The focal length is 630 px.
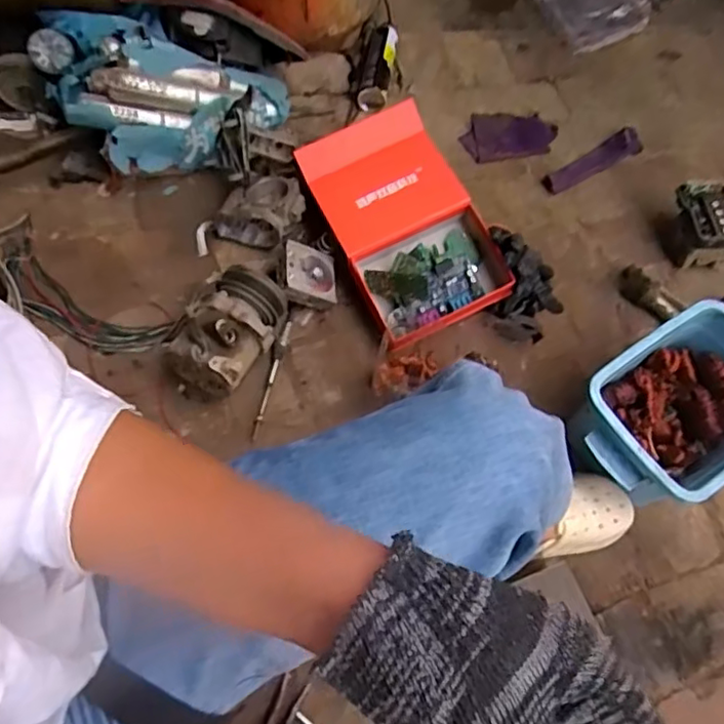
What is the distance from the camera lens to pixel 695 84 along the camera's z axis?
4.096ft

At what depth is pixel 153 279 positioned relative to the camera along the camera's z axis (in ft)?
3.275

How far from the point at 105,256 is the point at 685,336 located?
881mm

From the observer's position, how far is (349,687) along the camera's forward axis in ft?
0.765

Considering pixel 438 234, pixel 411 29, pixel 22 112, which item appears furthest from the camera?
pixel 411 29

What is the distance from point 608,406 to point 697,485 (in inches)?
5.46

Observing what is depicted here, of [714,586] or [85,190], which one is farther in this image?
[85,190]

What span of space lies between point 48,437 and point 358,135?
0.806 m

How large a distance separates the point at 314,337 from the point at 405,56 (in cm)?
61.4

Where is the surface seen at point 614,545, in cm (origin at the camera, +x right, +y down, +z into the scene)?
(33.9, 24.5, 84.9)

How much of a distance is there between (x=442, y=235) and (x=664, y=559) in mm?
557

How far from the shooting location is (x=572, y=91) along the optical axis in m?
1.216

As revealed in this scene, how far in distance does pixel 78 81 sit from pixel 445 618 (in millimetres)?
1036

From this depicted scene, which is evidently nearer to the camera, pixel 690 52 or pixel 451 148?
pixel 451 148

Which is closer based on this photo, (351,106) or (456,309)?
(456,309)

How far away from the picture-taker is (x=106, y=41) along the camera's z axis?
0.979m

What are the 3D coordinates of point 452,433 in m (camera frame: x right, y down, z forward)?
(0.059, 0.047, 0.414)

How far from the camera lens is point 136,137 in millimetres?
996

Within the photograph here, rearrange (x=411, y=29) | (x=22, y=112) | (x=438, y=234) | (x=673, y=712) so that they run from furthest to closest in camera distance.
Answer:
(x=411, y=29) > (x=22, y=112) > (x=438, y=234) > (x=673, y=712)

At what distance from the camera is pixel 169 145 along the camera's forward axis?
3.320 feet

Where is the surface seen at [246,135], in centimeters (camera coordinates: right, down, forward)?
(-17.5, -34.3, 96.2)

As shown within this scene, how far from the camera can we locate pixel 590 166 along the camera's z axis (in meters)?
1.135

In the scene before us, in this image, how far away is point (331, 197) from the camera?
975mm
